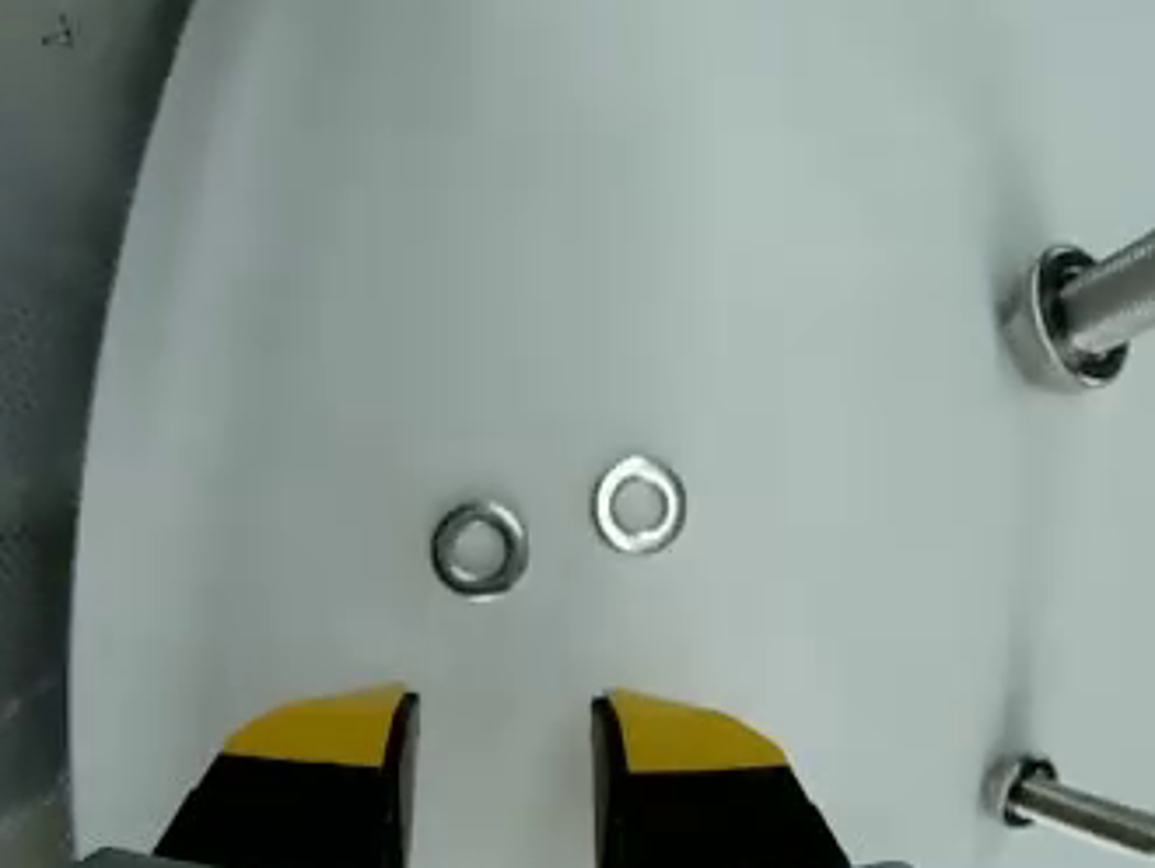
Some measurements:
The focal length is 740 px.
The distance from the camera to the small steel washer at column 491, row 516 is 5.8 inches.
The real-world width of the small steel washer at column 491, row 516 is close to 0.7 inches.
